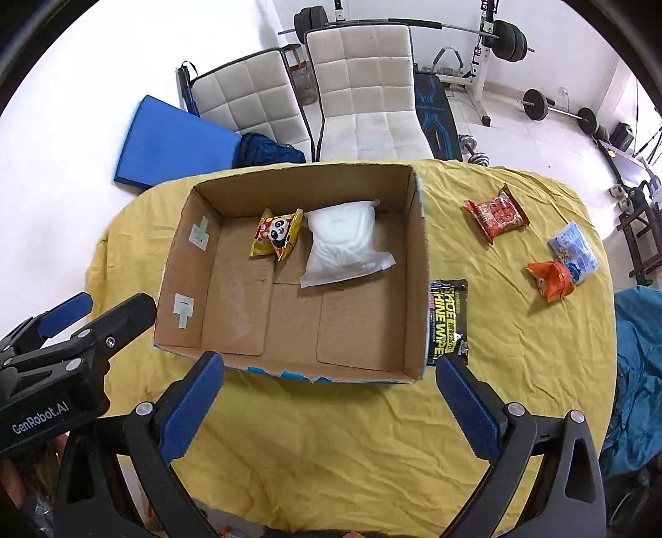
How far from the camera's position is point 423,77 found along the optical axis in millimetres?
1242

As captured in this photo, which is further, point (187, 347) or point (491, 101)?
point (491, 101)

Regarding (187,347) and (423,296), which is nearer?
(423,296)

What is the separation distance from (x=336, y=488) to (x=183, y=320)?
338mm

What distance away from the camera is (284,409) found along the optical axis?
323mm

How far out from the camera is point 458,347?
12.05 inches

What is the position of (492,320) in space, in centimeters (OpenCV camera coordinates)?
(23.5, 5.7, 30.9)

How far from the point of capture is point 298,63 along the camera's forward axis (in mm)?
1302

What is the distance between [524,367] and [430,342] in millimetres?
162

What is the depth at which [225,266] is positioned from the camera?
40.3 cm

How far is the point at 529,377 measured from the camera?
0.27 meters

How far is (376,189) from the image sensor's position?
33.4 cm

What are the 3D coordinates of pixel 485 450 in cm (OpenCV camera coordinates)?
(5.3, 5.7, 5.9)

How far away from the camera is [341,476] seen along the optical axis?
280mm

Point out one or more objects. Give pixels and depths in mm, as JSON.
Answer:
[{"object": "red packet", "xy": [497, 213], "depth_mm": 335}, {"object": "yellow cloth", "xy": [517, 373], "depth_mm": 276}, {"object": "white soft pouch", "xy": [344, 244], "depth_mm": 315}, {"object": "yellow panda snack packet", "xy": [277, 236], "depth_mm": 347}, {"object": "black wipes pack", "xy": [449, 323], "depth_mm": 316}, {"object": "open cardboard box", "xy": [418, 257], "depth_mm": 282}]

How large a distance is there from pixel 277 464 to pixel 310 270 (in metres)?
0.29

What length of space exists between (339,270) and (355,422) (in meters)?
0.20

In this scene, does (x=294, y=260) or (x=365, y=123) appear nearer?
(x=294, y=260)
